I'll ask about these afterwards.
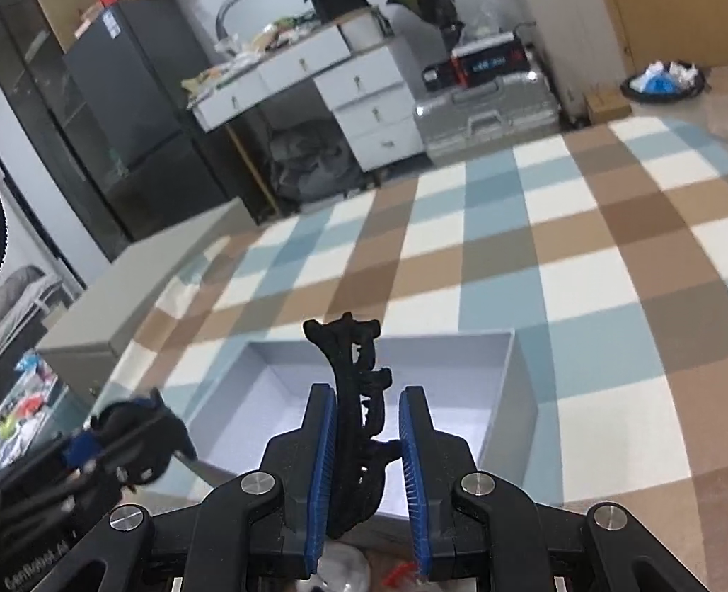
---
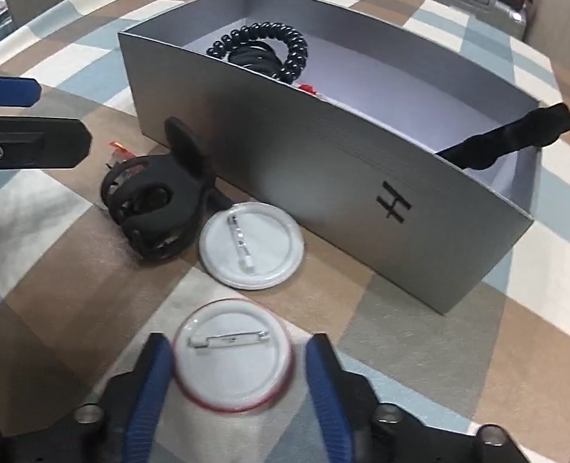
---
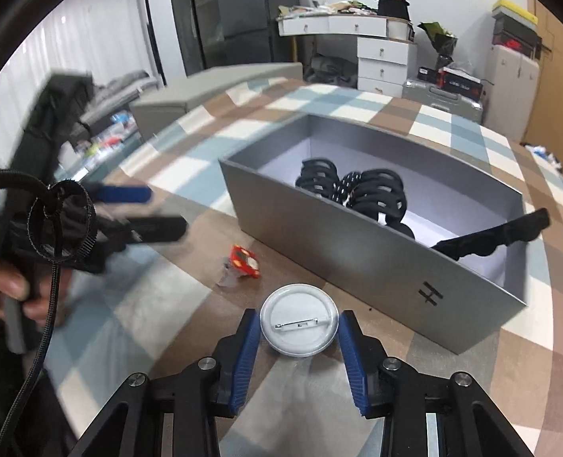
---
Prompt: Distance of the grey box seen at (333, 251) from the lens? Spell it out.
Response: thirteen centimetres

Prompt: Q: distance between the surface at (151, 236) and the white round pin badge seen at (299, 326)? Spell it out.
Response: ten centimetres

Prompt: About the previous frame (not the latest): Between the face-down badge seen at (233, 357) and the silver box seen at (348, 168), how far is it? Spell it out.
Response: eight centimetres

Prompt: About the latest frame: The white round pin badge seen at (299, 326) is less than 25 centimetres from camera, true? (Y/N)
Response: Y

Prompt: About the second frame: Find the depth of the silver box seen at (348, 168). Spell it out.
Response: twelve centimetres

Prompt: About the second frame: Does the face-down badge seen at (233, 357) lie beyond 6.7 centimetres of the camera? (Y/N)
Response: Y

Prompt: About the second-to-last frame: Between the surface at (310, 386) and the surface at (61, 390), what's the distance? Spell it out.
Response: nine centimetres

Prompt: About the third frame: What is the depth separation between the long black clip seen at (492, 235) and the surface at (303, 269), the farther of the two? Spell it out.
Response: six centimetres

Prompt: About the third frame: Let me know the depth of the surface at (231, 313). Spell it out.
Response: fourteen centimetres

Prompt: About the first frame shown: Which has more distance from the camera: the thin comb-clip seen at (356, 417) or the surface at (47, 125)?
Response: the surface at (47, 125)

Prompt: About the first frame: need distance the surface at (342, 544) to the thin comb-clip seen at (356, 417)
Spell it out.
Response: thirteen centimetres

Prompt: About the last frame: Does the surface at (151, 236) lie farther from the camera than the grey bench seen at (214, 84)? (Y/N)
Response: N

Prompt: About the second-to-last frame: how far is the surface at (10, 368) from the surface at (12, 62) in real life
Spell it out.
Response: thirty-one centimetres

